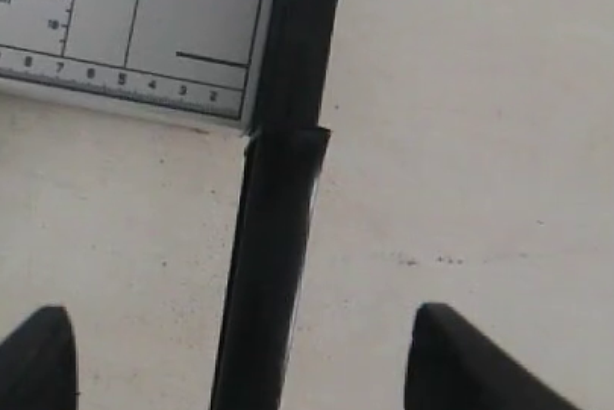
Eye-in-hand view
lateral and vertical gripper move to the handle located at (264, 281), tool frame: 0.6 cm to the right, then 2.5 cm down
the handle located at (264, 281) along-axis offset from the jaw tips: 6.7 cm
